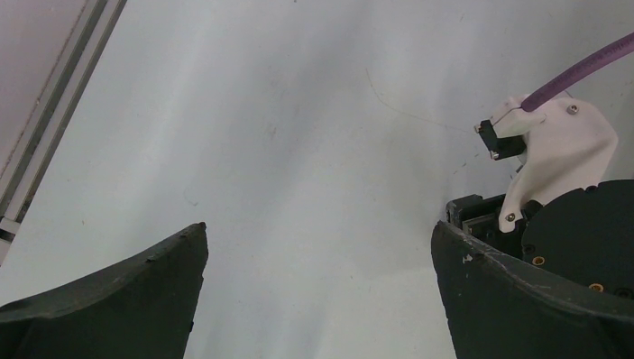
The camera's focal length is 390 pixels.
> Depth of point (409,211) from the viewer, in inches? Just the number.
13.9
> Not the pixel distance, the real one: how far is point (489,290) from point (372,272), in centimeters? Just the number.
25.7
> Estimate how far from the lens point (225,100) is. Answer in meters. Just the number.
0.355
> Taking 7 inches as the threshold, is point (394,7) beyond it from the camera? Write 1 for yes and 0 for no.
1
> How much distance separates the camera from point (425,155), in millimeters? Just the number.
359
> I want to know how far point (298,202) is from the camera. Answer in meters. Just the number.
0.349
